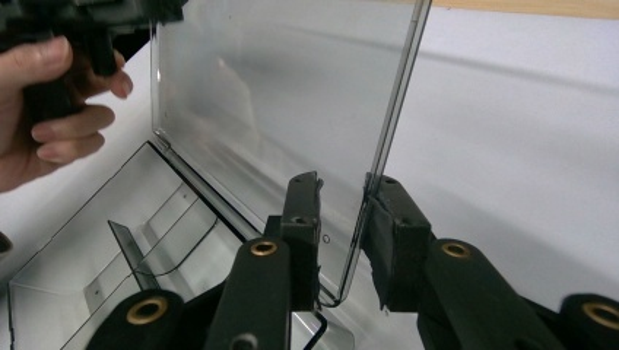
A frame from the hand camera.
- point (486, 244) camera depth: 137 mm.
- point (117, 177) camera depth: 298 mm.
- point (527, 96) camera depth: 164 mm.
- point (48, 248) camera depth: 285 mm.
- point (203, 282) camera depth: 189 mm.
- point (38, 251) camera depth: 289 mm.
